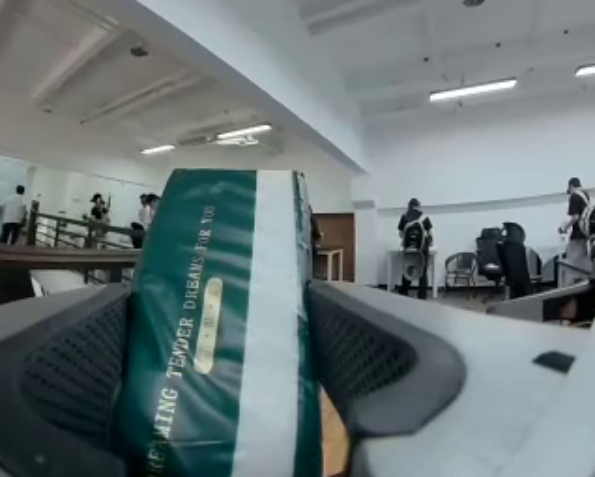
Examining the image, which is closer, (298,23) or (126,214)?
(298,23)

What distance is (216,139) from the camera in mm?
5060

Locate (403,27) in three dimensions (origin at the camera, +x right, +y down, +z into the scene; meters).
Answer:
(1.530, -2.535, 2.997)

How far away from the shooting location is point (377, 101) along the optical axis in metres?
4.859

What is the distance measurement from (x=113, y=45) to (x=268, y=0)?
256.8 cm

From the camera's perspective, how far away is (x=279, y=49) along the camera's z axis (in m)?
2.224

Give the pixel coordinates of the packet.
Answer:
(219,386)

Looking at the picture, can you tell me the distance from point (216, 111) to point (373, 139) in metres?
3.210

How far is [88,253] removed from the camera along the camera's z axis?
94.4cm

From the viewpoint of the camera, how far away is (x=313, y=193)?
20.010ft

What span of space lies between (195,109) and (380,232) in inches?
171.27

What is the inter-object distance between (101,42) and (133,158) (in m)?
3.105

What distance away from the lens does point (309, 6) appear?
2624 mm

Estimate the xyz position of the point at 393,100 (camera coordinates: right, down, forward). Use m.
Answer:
(1.855, -2.362, 4.774)

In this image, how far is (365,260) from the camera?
5.620m

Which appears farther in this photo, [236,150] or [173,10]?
[236,150]

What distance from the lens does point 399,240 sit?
5.401 metres

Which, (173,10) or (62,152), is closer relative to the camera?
(173,10)
